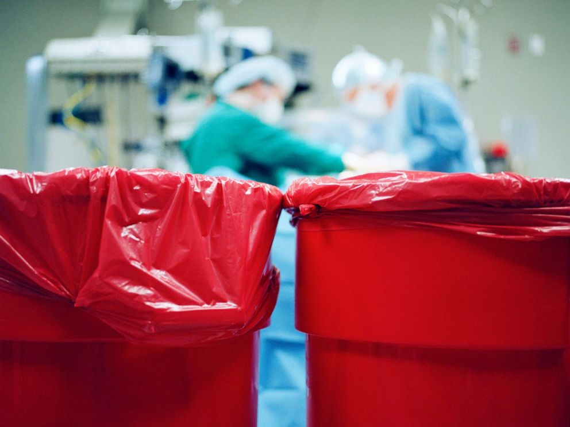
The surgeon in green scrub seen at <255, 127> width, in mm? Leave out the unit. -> 481
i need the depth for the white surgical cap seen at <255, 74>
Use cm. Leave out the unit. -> 279.8
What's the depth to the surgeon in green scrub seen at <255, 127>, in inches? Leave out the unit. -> 104.7
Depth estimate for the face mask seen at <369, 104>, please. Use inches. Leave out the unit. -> 117.6
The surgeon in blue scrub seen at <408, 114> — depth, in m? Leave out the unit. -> 2.805
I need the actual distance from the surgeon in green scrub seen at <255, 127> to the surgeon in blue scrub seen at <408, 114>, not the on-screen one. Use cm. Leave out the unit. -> 55.2
